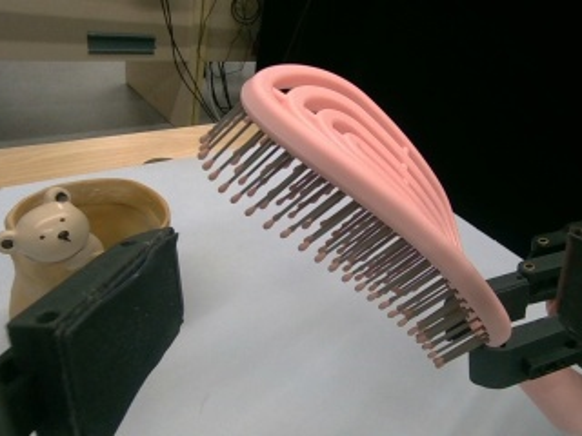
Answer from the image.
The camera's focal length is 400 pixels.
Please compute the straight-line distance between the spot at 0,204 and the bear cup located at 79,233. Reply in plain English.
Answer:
It comes to 18.9 cm.
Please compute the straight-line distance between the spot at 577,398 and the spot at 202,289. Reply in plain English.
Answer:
It comes to 23.8 cm.
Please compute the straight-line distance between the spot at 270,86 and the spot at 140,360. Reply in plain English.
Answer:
It comes to 6.9 cm.
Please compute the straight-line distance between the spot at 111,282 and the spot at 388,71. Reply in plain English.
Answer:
It comes to 130.9 cm.
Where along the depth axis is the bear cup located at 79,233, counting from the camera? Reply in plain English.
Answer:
It's 18.7 cm away.
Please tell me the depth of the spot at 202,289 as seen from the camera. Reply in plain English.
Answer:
Looks like 29.9 cm.
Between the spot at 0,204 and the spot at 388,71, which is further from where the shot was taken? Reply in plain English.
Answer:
Probably the spot at 388,71.
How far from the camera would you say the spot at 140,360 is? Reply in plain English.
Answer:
Roughly 7.8 cm.
